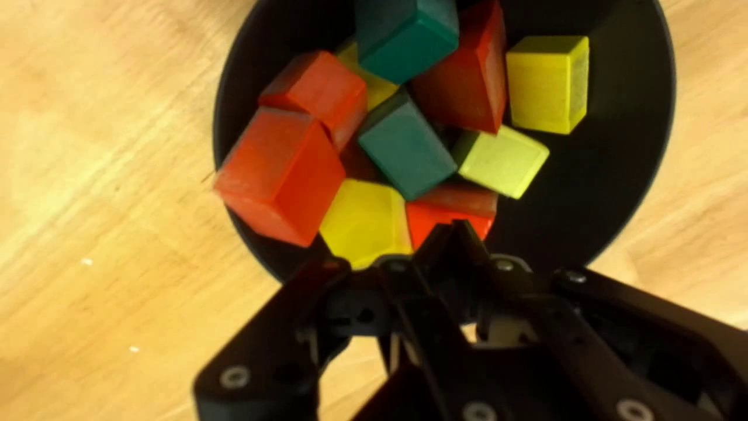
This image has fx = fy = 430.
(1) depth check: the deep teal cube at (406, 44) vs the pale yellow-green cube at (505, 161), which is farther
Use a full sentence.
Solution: From the camera's viewpoint, the farther of the deep teal cube at (406, 44) and the pale yellow-green cube at (505, 161) is the pale yellow-green cube.
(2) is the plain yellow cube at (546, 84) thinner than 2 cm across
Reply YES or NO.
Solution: NO.
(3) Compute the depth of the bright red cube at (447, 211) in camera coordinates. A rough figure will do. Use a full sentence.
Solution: The camera sees the bright red cube at (447, 211) at a depth of 20 cm.
